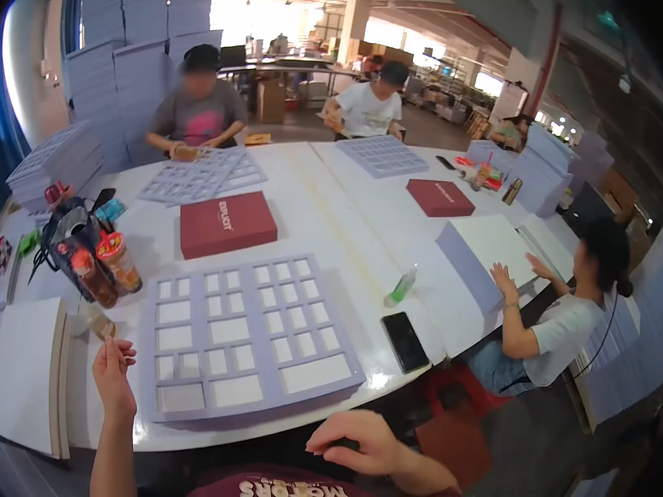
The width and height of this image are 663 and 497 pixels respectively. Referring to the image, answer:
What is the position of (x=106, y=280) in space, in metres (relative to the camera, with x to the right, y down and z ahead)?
(-0.640, 0.087, 0.515)

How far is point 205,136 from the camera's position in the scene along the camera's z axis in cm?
116.4

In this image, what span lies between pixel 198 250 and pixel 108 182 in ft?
2.777

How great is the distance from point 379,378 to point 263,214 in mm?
598

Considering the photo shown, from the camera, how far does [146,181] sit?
92.2 centimetres

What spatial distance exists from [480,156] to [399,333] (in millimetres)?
1889

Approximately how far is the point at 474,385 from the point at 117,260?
1408mm

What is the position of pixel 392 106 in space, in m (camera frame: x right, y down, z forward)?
(0.441, -0.998, 1.562)

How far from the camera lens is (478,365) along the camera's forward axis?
32.42 inches

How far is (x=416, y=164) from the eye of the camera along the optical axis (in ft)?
4.448

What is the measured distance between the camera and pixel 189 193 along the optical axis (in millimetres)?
907

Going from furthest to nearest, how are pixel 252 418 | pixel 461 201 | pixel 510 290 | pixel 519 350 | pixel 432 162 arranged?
1. pixel 432 162
2. pixel 461 201
3. pixel 510 290
4. pixel 519 350
5. pixel 252 418

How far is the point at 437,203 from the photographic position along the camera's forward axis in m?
1.096

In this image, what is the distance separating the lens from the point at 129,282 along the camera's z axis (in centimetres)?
53.6

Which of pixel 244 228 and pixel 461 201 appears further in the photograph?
pixel 461 201

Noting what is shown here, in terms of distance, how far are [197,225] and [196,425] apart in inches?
22.76

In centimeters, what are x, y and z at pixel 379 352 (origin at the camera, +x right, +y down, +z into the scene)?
(12.1, 25.4, 58.2)

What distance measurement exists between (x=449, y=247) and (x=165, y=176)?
125.2 cm

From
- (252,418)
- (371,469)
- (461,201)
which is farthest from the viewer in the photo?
(461,201)

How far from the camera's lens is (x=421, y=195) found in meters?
1.123

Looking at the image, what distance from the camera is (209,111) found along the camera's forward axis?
1.126 metres

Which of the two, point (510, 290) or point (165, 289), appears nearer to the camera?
point (165, 289)

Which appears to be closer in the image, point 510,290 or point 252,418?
point 252,418
